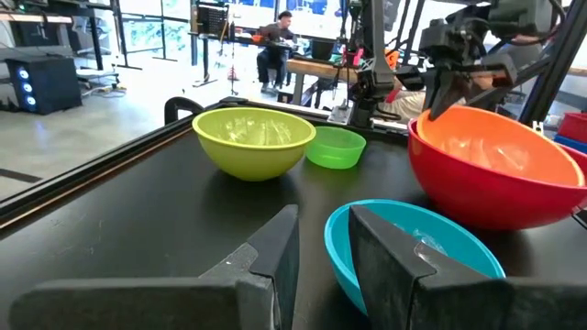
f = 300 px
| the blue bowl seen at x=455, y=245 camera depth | 0.30 m |
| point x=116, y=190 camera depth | 0.39 m |
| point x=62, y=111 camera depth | 2.79 m |
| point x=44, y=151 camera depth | 2.00 m |
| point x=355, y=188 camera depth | 0.48 m |
